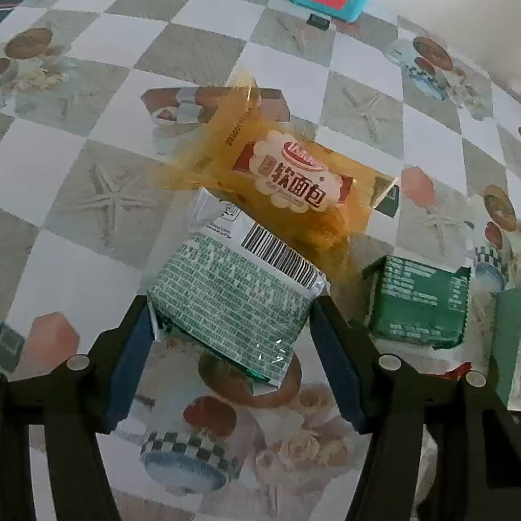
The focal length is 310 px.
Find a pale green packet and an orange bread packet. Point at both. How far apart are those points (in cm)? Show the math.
Pale green packet: at (235, 289), depth ≈ 11.6 cm
Orange bread packet: at (309, 194), depth ≈ 12.8 cm
Difference across the image ≈ 4.8 cm
Depth difference = 12.8 − 11.6 = 1.2 cm
Straight-line distance = √(difference across the image² + depth difference²) = √(4.8² + 1.2²) = 4.9 cm
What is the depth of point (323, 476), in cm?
12.6
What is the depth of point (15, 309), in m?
0.137
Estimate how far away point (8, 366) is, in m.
0.126
